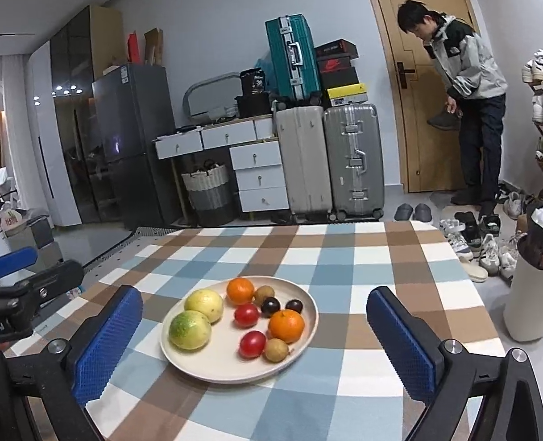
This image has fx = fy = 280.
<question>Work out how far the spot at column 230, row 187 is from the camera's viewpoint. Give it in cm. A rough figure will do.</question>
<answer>256 centimetres.</answer>
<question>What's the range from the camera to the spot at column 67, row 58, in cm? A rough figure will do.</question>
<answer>254 centimetres.</answer>
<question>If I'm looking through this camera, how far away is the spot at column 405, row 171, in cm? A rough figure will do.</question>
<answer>266 centimetres.</answer>
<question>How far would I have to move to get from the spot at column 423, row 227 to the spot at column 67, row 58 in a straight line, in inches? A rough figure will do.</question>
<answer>174 inches.</answer>
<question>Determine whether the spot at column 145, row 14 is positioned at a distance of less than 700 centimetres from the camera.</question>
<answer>Yes.</answer>
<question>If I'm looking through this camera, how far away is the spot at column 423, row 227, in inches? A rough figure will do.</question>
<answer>23 inches.</answer>
